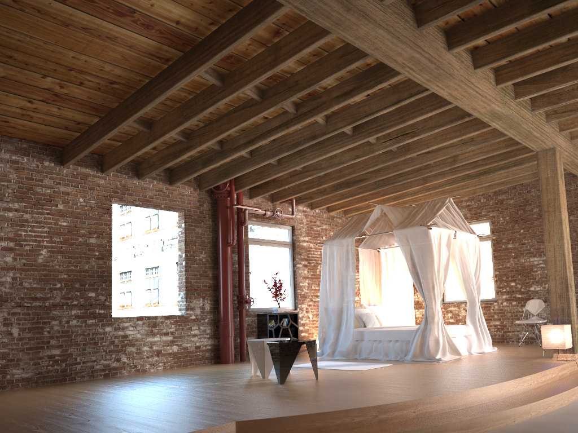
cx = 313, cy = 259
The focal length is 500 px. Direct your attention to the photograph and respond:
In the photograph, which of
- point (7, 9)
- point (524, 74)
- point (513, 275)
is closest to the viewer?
point (7, 9)

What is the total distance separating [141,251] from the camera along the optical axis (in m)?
31.0

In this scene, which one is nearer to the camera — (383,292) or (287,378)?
(287,378)

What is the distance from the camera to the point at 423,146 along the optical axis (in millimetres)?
7858

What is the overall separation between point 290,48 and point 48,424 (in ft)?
13.2

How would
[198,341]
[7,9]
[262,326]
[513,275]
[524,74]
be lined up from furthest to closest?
1. [513,275]
2. [262,326]
3. [198,341]
4. [524,74]
5. [7,9]

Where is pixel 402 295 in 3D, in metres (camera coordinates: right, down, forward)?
(1.80, 0.74, 10.15)

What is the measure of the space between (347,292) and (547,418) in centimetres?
439

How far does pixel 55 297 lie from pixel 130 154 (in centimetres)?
226

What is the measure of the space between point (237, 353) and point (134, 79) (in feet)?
17.3

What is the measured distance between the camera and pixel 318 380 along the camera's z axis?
6.01m

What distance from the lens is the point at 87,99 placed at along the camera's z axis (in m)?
5.91

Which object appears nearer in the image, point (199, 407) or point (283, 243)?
point (199, 407)

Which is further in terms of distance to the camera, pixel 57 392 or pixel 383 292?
pixel 383 292

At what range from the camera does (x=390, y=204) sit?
11.8 metres

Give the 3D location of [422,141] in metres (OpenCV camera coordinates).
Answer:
(1.71, -1.86, 7.88)

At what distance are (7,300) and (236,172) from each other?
12.4 ft

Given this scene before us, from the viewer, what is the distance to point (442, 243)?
26.3 feet

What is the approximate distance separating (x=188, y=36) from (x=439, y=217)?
5.63 meters

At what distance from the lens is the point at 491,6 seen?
469cm

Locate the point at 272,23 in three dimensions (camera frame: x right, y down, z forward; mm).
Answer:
(-400, -2255, 4750)

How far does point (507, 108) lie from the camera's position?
6.09 meters

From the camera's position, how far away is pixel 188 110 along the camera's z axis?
6.10m
